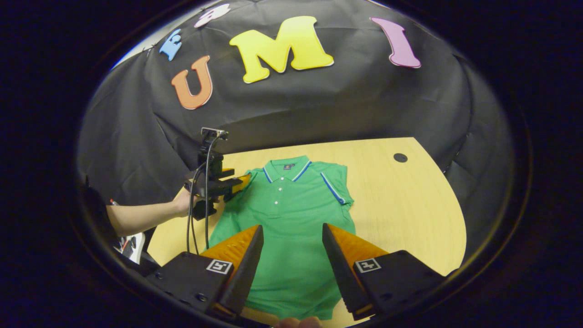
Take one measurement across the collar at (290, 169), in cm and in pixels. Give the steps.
Real span ≈ 15.4 cm
Opposite edges: (265, 173), (307, 167)
Span in pixels = sqrt((307 - 265)^2 + (173 - 167)^2) = 42 px
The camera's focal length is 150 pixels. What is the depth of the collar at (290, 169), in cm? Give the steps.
Distance = focal length * real span / span in pixels = 150 * 15.4 / 42 = 55.0 cm
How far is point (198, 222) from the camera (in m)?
0.38
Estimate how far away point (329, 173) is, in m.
0.44
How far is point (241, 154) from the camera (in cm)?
71.0
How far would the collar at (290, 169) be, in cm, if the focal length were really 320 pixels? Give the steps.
Distance = focal length * real span / span in pixels = 320 * 15.4 / 42 = 117.3 cm
